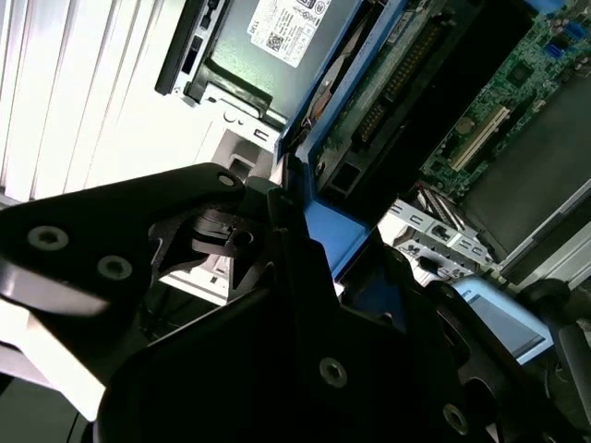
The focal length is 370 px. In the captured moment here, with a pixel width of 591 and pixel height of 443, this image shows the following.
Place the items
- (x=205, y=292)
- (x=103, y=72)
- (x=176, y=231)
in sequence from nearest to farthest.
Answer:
(x=176, y=231), (x=103, y=72), (x=205, y=292)

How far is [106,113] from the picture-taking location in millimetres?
446

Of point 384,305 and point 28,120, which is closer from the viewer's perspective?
point 384,305

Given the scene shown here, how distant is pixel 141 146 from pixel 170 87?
0.752 feet

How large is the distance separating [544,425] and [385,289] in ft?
0.16

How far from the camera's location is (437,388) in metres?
0.07

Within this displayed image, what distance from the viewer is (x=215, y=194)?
102 millimetres

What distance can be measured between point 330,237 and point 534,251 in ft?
0.92

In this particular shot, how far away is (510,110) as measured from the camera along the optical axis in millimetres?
412

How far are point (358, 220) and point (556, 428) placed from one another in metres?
0.08

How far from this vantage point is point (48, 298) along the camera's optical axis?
0.06 meters

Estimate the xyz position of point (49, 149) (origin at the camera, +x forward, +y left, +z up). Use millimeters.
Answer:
(471, 319, 92)

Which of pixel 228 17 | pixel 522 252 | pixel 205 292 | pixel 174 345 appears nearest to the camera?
pixel 174 345

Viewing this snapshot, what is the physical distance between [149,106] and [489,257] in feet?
1.34

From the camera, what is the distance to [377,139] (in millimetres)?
125

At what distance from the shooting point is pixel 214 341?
0.07 m

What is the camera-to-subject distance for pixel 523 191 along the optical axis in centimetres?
36.9

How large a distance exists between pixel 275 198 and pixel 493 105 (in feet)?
1.29

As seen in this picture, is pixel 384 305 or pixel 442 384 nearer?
pixel 442 384

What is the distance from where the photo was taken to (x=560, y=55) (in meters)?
0.38

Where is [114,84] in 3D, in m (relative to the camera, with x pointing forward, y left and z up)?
(0.428, 0.213, 0.160)

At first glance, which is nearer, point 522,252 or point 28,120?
point 522,252

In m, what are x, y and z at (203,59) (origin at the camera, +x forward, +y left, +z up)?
(0.256, 0.064, 0.113)
